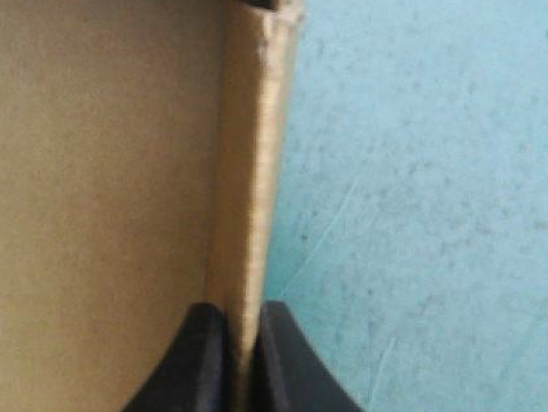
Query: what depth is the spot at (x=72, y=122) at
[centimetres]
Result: 19.2
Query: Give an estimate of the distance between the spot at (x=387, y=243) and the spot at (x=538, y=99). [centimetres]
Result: 7.5
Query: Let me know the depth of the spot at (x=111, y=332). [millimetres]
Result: 209
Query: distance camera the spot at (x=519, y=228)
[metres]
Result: 0.238
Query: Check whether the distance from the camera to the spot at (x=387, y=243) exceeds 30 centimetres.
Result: No
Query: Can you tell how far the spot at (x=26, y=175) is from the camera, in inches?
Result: 7.7
